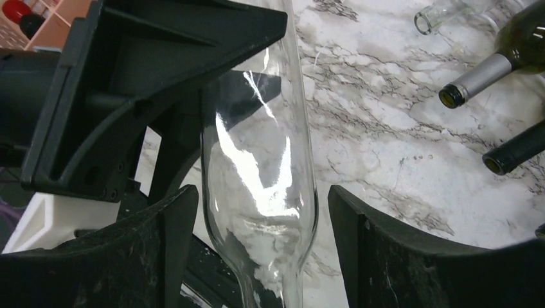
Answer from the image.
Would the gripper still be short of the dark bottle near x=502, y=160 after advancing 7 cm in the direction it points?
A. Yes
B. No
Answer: A
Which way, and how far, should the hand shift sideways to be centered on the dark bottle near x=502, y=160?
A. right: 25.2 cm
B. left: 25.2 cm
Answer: A
